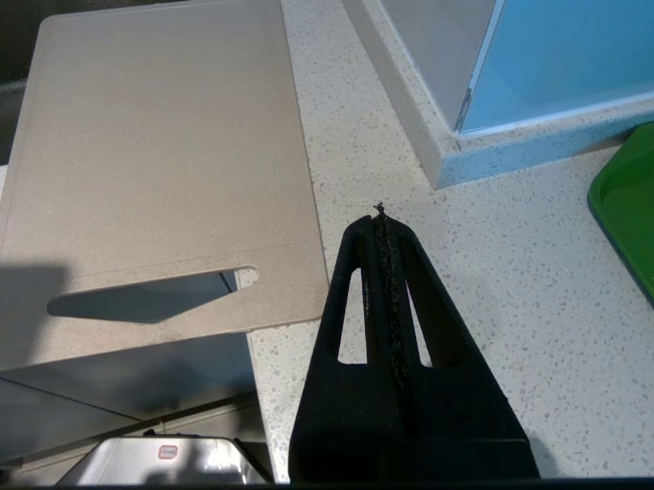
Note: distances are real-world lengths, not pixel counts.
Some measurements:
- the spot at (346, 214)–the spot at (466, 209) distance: 3.7 inches
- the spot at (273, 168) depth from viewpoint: 14.2 inches
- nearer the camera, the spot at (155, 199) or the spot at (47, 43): the spot at (155, 199)
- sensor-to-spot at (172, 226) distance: 13.3 inches
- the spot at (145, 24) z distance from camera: 18.3 inches
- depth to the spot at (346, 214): 13.4 inches
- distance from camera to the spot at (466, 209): 13.5 inches
